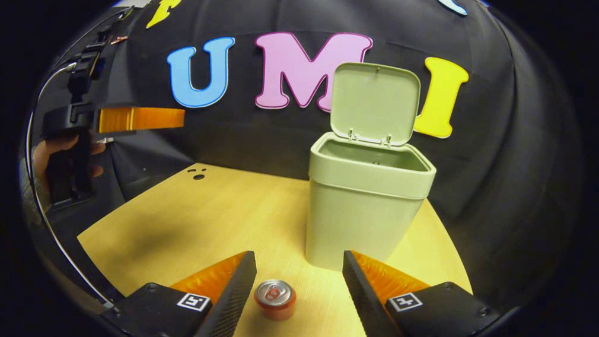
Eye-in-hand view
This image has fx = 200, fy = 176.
Q: Distance of the upright orange-red aluminium pop can at (274, 299) from the lens?
A: 0.191 m
Q: Distance of pixel (311, 125) from the lens?
A: 0.603 m
Q: Distance of the open pale-green plastic bin at (365, 192) from the lens?
A: 0.261 m
Q: Distance of pixel (276, 193) from the lens?
A: 0.678 m
Q: Distance of pixel (342, 124) from the lens?
A: 0.424 m
Q: Distance of pixel (414, 53) from the lens?
A: 0.376 m
Q: distance camera pixel (186, 240)
A: 0.405 m
Q: How far from the camera would you say pixel (273, 35) is?
A: 0.445 m
